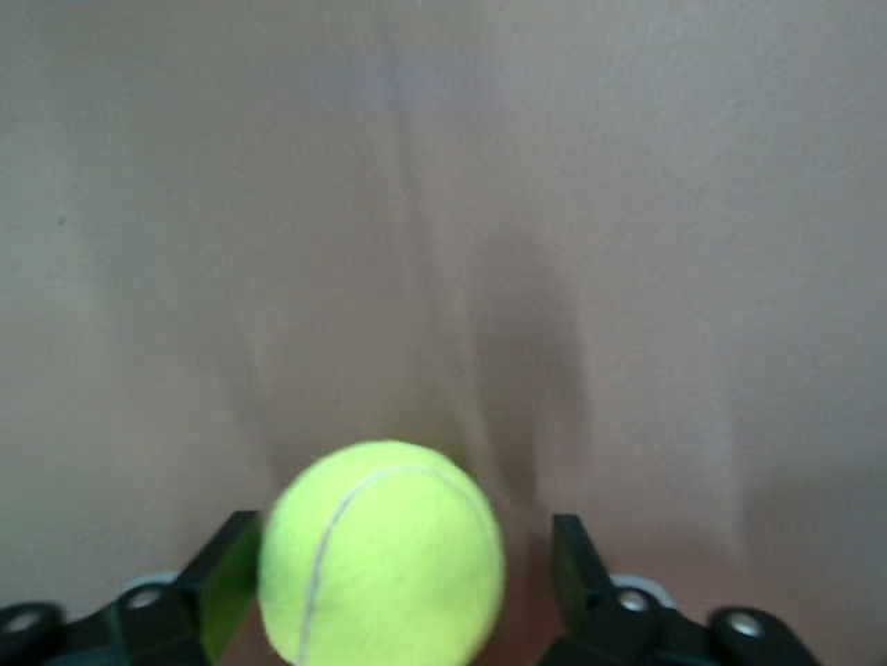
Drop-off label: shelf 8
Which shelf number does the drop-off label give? The drop-off label gives shelf 8.
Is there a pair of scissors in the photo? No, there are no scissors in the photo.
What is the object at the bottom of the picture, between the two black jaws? A yellow-green tennis ball
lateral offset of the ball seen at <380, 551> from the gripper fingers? Left 0.2 in.
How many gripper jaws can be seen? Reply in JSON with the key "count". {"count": 2}
